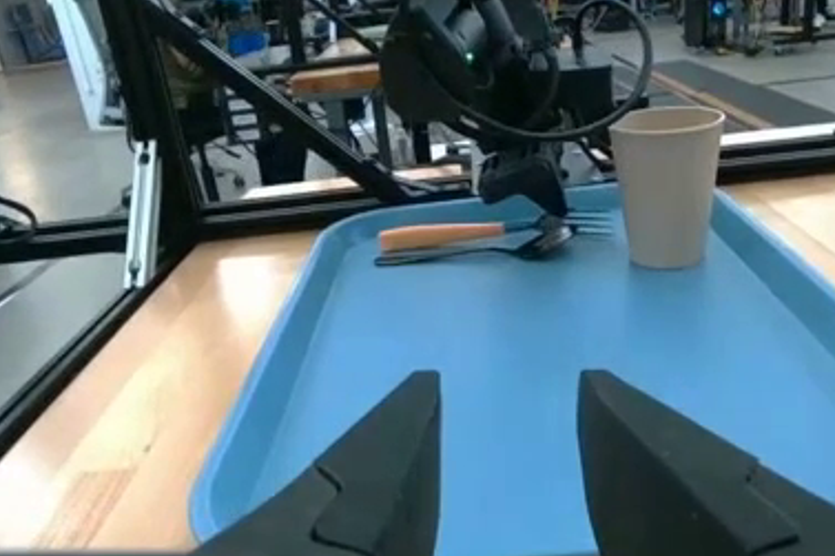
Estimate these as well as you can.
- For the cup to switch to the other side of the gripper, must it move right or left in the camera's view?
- Left
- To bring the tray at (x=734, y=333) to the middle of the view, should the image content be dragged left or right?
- Left
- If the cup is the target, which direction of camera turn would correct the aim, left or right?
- Right
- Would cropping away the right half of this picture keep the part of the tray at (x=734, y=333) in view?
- No
